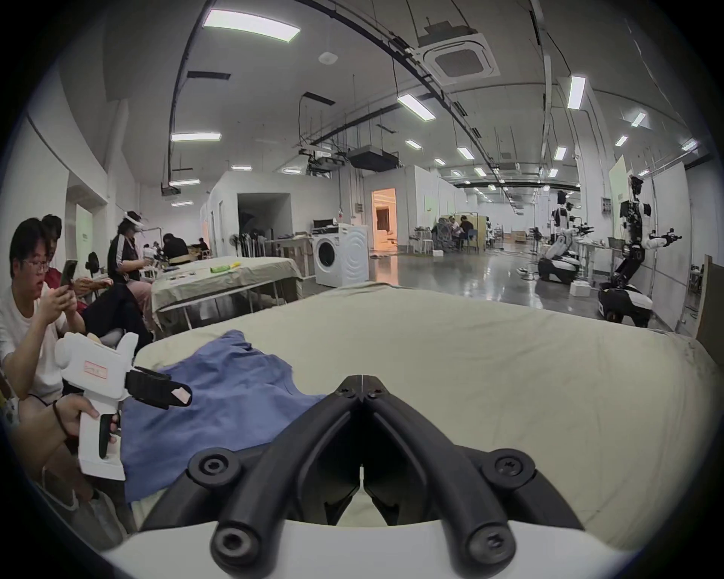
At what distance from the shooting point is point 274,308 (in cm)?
86.6

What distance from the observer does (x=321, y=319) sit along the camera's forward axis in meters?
0.723

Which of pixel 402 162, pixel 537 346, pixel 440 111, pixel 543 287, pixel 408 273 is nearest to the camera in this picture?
pixel 537 346

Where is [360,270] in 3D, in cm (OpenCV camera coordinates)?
(-1.7, -27.8, 306.3)

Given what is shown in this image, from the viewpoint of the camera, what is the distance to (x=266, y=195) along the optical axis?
632.3 cm

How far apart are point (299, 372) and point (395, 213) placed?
8284mm

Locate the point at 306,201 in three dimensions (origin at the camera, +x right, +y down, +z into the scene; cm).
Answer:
(-199.9, -318.7, 716.9)

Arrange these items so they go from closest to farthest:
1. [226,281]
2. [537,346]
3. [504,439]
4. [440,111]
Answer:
[504,439] → [537,346] → [226,281] → [440,111]

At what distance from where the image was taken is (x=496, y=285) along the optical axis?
111.33 inches

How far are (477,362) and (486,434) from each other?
7.95 inches

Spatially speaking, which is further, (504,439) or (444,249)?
(444,249)

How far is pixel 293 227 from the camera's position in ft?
22.812

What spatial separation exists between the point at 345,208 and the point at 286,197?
234.6 cm

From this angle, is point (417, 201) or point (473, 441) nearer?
point (473, 441)

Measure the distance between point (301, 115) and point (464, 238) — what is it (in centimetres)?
670.3

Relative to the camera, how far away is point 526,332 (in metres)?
0.514

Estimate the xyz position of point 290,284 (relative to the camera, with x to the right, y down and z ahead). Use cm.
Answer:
(-61.4, -4.7, 177.6)

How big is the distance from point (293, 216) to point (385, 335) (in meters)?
7.263

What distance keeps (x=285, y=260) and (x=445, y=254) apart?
18.325ft

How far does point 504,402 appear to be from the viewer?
0.946 feet

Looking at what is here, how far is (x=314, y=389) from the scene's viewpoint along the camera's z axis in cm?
37.2

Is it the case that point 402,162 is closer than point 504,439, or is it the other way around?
point 504,439

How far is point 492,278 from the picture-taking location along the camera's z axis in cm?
329.9
